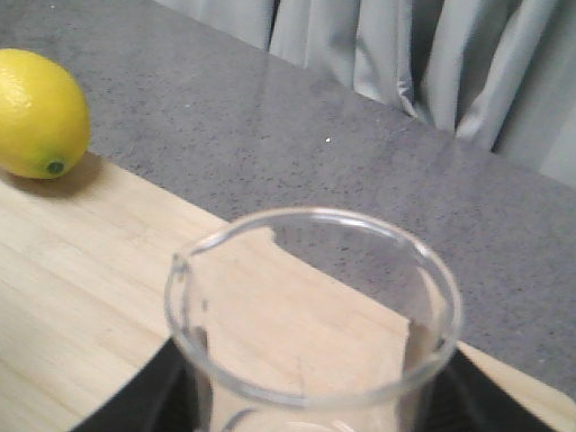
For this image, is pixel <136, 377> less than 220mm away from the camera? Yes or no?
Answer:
Yes
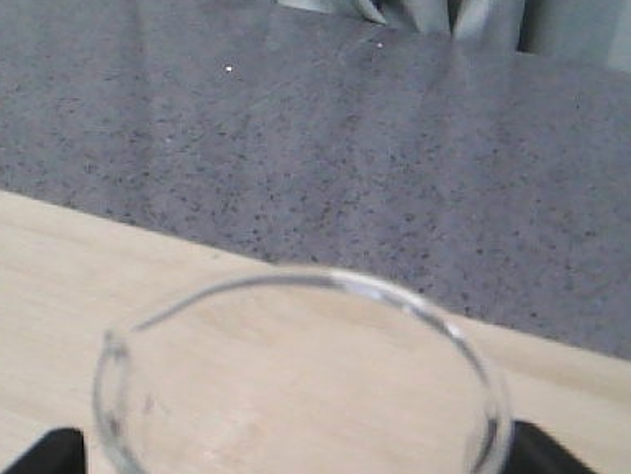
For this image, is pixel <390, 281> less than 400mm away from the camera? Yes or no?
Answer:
Yes
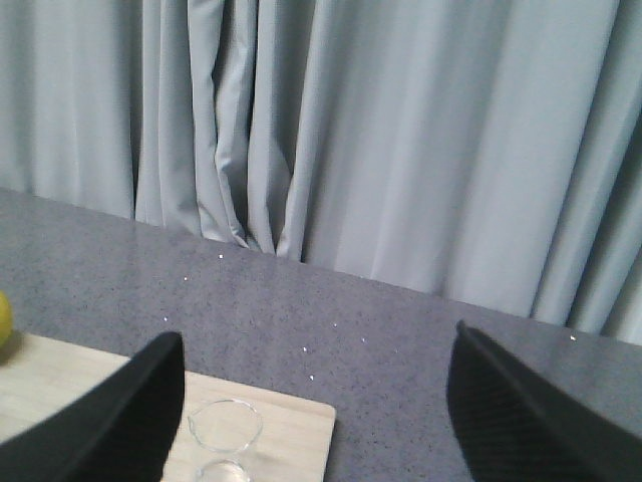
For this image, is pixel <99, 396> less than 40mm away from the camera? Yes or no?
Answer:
No
